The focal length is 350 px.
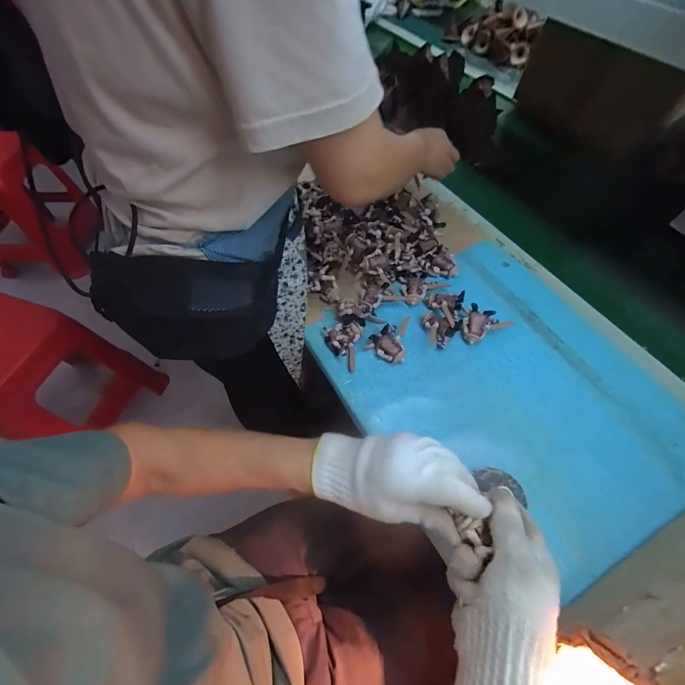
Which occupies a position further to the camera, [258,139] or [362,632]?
[362,632]

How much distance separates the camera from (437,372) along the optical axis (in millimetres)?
539

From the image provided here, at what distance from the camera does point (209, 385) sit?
4.537 ft

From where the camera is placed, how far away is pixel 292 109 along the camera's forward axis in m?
0.296

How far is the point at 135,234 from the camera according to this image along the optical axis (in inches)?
16.25

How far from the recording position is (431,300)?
0.598 meters

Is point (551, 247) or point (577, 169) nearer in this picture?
point (577, 169)

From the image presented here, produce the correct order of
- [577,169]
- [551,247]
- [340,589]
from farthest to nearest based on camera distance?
[551,247] → [577,169] → [340,589]

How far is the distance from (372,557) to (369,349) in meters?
0.333

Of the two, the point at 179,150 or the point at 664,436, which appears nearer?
the point at 179,150

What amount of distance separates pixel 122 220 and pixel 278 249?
185mm

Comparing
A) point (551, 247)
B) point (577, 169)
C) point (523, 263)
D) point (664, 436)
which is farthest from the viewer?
point (551, 247)

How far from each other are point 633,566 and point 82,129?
743mm

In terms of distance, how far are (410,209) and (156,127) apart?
1.601ft

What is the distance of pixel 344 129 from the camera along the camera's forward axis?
319 millimetres

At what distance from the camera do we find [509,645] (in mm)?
236

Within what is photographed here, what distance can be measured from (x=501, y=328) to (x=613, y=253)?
0.503 metres

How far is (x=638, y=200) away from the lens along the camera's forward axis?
0.739 m

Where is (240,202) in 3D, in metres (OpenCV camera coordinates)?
(-0.116, -0.158, 0.397)

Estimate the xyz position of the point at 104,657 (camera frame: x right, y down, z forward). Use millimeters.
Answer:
(-157, 208, 232)

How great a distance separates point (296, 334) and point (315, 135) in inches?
12.66

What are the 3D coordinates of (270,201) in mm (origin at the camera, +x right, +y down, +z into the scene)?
(-85, -166, 414)

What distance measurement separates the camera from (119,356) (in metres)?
1.152
